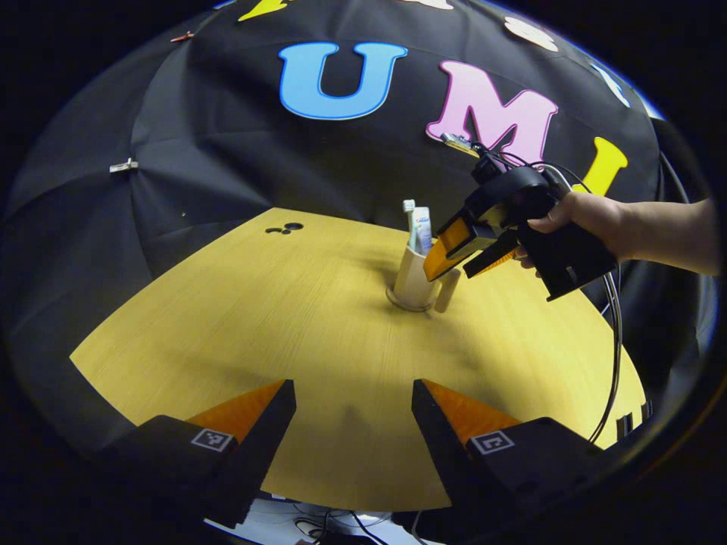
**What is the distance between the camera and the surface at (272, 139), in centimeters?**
approx. 53 cm

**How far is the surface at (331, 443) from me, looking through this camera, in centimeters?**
approx. 18 cm

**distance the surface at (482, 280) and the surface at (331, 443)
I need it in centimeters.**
approx. 48 cm

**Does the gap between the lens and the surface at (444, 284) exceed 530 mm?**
no

